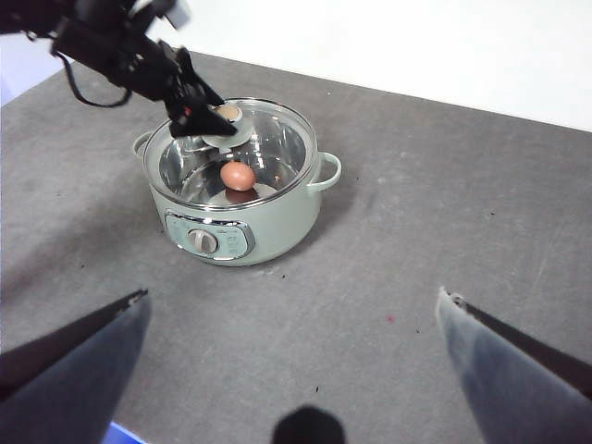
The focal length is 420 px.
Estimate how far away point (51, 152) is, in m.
0.790
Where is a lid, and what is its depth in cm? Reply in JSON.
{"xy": [274, 141], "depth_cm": 63.8}
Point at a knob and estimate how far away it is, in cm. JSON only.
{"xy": [204, 240], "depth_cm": 52.6}
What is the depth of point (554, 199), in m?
0.673
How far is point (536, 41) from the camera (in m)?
0.723
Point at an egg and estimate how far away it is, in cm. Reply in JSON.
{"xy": [237, 175], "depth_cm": 61.0}
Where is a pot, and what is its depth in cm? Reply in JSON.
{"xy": [227, 227], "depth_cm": 51.7}
